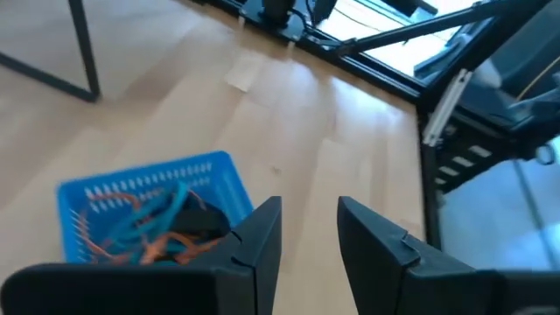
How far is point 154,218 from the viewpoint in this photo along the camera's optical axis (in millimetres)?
261

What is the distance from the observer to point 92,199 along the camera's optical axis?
0.828ft

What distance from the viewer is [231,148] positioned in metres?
0.38

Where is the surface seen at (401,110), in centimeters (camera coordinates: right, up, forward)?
(24.6, 10.3, 58.5)

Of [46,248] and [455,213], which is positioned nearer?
[46,248]

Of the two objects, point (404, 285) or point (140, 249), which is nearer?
point (404, 285)

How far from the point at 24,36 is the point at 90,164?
22.2 cm

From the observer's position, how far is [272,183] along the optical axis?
376mm

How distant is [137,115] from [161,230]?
0.591 feet

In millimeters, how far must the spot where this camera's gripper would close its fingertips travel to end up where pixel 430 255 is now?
52

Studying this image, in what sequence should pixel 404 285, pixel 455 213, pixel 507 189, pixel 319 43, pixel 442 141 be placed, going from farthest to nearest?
pixel 507 189
pixel 455 213
pixel 442 141
pixel 319 43
pixel 404 285

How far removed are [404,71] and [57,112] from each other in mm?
632

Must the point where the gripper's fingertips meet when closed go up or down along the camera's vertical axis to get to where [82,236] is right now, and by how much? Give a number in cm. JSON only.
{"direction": "down", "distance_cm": 4.5}

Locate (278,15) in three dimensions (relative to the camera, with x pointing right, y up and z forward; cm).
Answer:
(-0.8, 28.1, 54.6)

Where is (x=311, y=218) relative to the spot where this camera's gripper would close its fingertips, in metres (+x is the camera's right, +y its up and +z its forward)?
(0.026, -0.056, 0.255)

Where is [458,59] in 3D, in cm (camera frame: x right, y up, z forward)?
(32.3, 18.7, 51.7)

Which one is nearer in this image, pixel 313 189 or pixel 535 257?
pixel 313 189

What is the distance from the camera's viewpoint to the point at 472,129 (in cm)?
61.2

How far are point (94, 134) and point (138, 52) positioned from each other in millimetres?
165

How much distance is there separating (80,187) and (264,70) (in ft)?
1.15

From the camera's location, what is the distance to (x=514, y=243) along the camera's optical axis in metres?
1.61

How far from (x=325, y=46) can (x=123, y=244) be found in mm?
504

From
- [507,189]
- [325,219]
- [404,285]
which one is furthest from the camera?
[507,189]

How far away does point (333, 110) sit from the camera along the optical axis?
0.51 meters

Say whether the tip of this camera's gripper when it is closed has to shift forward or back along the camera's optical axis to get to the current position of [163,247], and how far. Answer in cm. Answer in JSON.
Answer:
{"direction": "forward", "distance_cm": 14.3}

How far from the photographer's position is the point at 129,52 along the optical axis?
1.369ft

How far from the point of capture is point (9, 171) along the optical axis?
0.28 m
